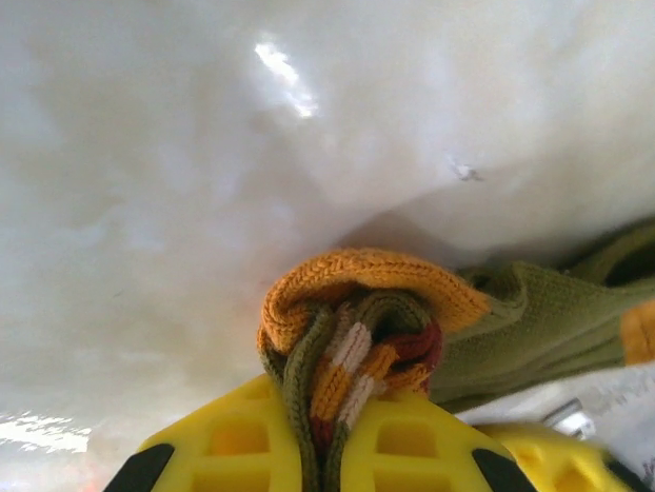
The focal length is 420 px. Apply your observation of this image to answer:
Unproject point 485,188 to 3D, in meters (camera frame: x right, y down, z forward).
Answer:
(0.034, -0.012, 0.089)

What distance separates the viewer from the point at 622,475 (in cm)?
12.7

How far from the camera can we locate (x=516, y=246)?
0.109 metres

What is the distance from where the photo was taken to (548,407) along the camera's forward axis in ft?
0.701

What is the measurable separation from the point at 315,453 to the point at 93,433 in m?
0.068

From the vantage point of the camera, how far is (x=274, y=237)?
0.077 metres

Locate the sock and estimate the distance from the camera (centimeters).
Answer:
(535, 319), 11.3 centimeters

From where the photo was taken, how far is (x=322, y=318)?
80 mm

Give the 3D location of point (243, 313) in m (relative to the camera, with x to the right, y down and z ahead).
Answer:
(-0.018, 0.014, 0.089)

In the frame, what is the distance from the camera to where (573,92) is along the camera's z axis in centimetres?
7.9

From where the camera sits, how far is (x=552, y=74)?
74mm

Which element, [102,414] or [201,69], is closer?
[201,69]

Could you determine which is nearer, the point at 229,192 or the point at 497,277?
the point at 229,192

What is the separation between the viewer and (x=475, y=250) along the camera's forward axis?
103 millimetres

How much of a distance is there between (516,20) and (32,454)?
136mm

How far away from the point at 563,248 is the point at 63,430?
139mm

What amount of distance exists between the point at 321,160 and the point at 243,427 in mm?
47

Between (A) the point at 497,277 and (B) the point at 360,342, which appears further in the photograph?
(A) the point at 497,277
